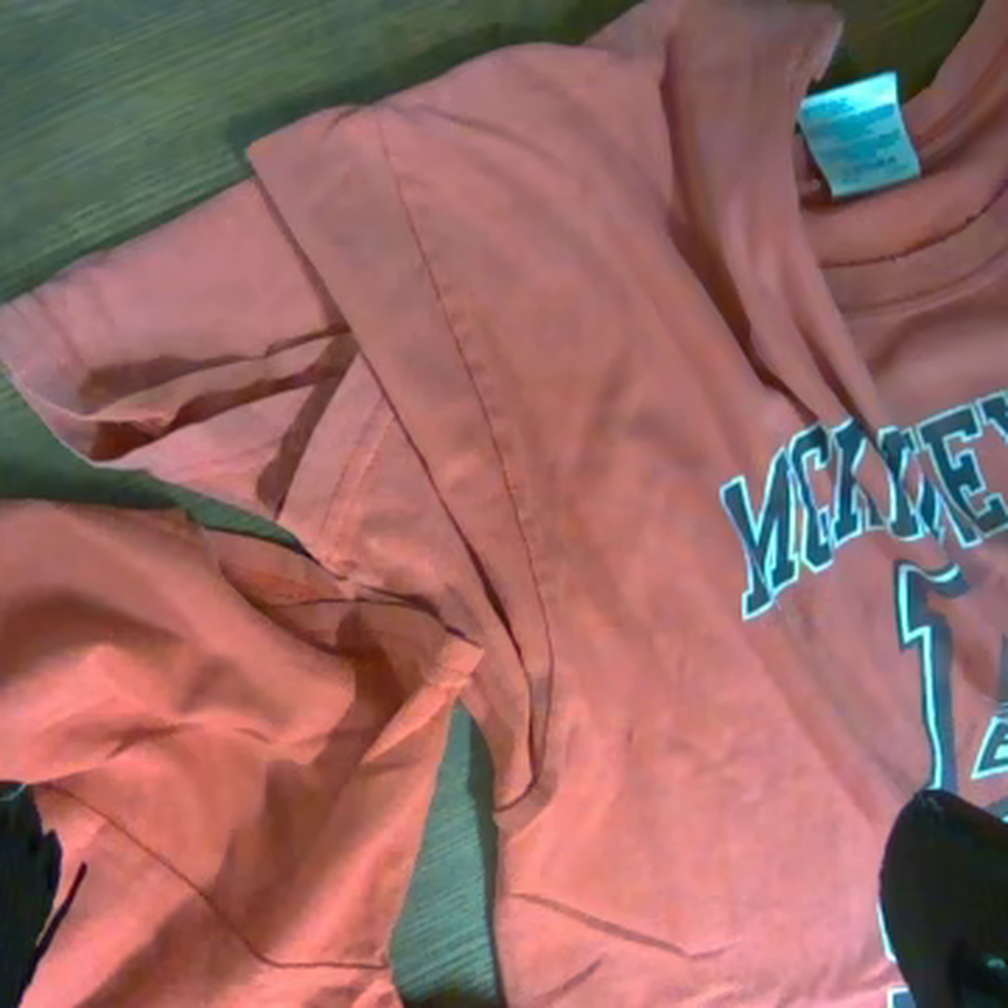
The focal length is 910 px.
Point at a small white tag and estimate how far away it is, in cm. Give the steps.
Location: (849, 116)
Edge pixels: (843, 88), (874, 190)
Size in the image = √((874 − 843)² + (190 − 88)²) = 107 px
Physical size ≈ 3.4 cm
Depth = focal length × physical size ÷ size in the image = 910 × 3.4 ÷ 107 = 28.9 cm
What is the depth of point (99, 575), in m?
0.249
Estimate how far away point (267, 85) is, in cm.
27.4
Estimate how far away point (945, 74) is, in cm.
30.9
